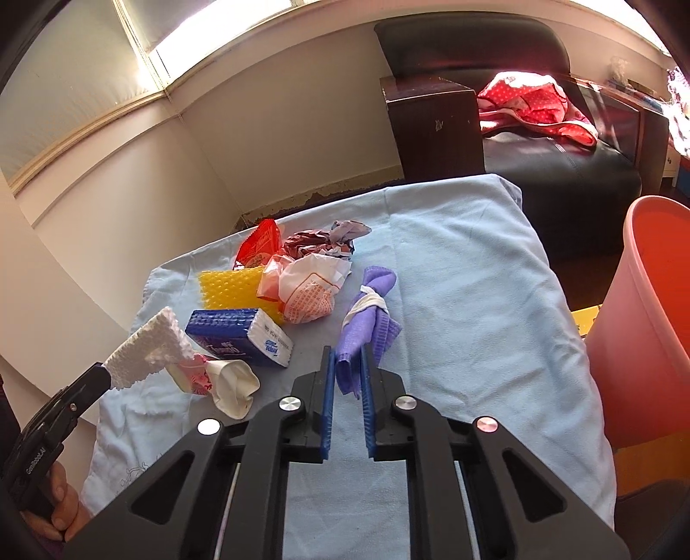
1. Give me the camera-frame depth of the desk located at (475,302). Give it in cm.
17.7 centimetres
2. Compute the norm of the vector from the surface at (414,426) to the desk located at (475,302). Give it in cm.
13.4 centimetres
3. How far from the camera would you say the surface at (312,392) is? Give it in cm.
8.7 centimetres
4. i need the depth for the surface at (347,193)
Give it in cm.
132.4 centimetres
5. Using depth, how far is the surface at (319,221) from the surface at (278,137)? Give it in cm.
107.3 centimetres
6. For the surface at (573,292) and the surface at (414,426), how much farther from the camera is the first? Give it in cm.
49.1 centimetres
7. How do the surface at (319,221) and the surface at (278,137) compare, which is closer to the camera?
the surface at (319,221)
